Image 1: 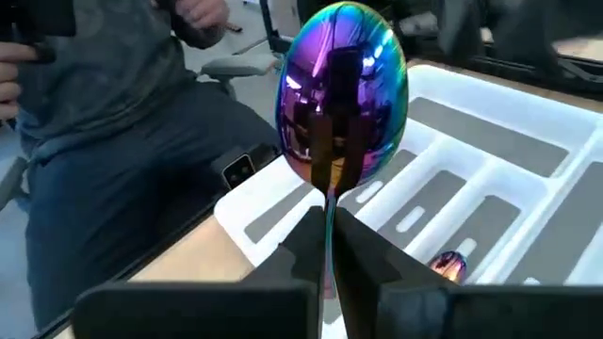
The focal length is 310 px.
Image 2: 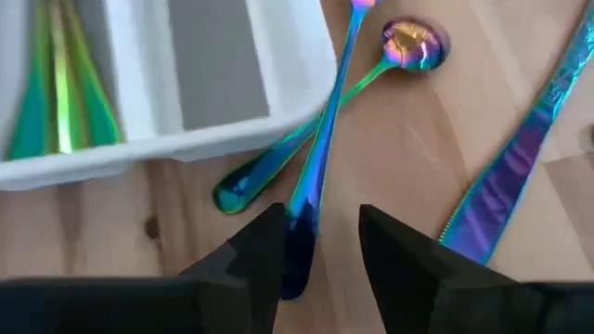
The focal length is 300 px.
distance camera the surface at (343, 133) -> Estimated at 4.9 inches.
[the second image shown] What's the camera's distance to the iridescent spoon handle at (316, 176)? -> That's 4.6 inches.
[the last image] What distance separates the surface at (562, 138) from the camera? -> That's 5.2 inches.
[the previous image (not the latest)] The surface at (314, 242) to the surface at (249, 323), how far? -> Straight line: 1.6 inches.
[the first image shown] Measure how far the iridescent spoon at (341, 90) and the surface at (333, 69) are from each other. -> Around 0.2 inches, point to point.
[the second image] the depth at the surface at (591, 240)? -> Roughly 4.7 inches.
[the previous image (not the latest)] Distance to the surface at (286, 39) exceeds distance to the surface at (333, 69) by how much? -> Around 79.2 inches deeper.
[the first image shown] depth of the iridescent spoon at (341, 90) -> Roughly 3.4 inches from the viewpoint.
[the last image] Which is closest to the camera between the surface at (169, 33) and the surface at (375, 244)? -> Looks like the surface at (375, 244).
